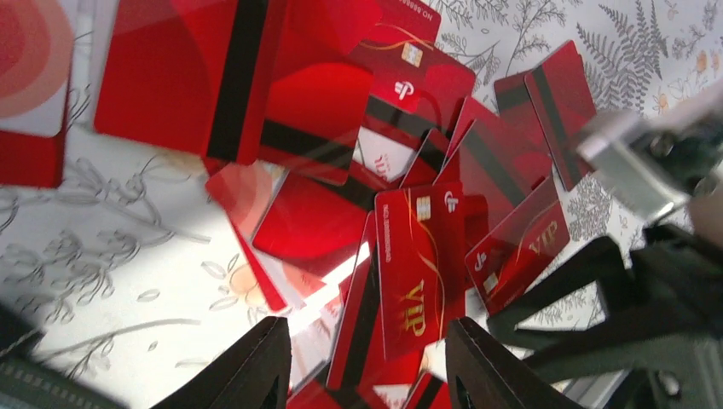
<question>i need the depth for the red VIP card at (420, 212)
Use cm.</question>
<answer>18.4</answer>
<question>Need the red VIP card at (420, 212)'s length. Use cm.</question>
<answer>8.5</answer>
